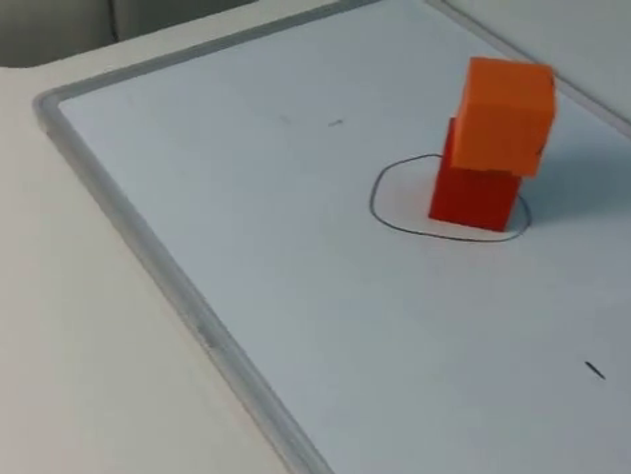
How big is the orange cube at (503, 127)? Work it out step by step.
Actual span ~ 6.5 cm
Opposite edges: (498, 170), (513, 61)
Span in the image = sqrt((513 - 498)**2 + (170 - 61)**2) = 110 px
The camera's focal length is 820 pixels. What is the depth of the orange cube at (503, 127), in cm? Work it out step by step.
Depth = focal length * actual span / span in the image = 820 * 6.5 / 110 = 48.5 cm
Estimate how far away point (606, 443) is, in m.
0.45
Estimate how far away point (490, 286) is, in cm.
52.7
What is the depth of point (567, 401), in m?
0.47
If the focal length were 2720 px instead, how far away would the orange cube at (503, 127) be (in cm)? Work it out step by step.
Depth = focal length * actual span / span in the image = 2720 * 6.5 / 110 = 160.7 cm
